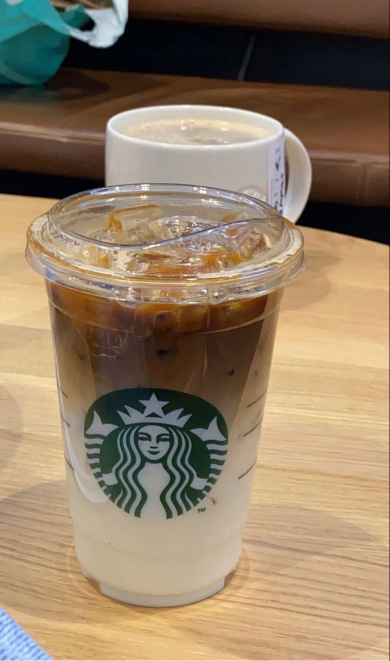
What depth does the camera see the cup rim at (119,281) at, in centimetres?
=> 35.7
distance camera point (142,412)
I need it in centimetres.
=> 37.3
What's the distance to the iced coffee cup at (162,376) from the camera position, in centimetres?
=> 36.9
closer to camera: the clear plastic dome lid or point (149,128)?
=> clear plastic dome lid
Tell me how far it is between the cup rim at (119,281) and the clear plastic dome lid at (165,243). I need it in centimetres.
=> 3.1
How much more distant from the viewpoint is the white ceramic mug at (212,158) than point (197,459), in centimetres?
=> 19.0
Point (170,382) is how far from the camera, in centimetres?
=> 37.0
